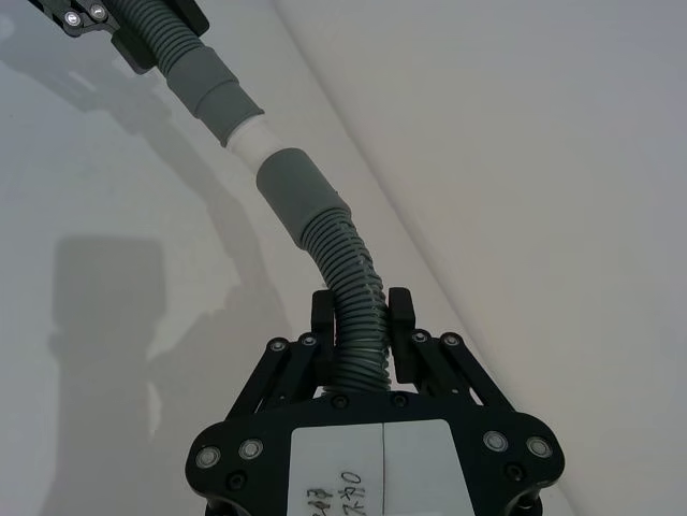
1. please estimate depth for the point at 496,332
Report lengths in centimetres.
It's roughly 43.4 centimetres from the lens.
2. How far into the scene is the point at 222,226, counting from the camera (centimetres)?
Somewhere near 28.0 centimetres.
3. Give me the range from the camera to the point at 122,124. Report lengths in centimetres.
26.6 centimetres, roughly.
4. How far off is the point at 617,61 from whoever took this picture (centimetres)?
I'd say 30.5 centimetres.
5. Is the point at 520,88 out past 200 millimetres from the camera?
Yep
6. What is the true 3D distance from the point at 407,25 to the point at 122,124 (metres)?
I'd say 0.279 metres.
